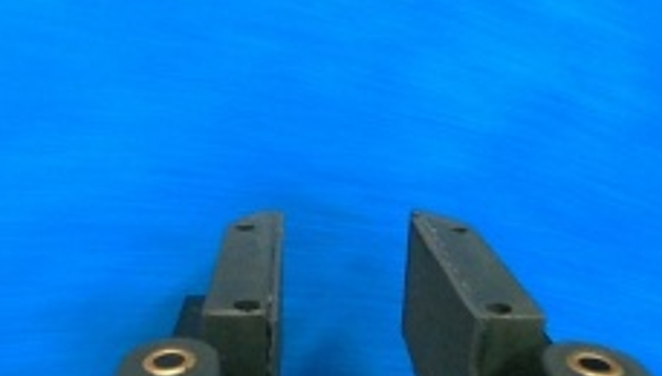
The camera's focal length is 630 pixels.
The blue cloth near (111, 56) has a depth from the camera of 16.4cm.
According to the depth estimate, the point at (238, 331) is 7.5cm from the camera.
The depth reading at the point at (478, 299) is 8.0cm.
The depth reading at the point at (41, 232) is 14.0cm.
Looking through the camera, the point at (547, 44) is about 20.4cm away.
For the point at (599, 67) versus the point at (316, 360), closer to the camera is the point at (316, 360).
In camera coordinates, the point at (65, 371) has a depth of 12.9cm.
